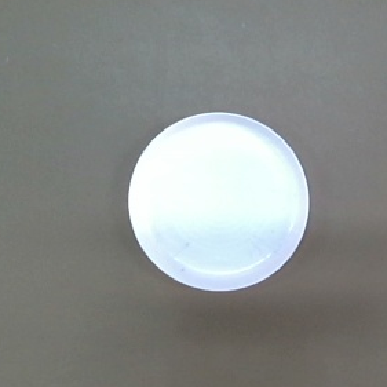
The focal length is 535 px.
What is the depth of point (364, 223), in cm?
57.8
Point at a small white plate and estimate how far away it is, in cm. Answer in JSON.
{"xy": [218, 200], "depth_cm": 56.2}
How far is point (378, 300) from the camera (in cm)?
59.1
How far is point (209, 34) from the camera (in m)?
0.543
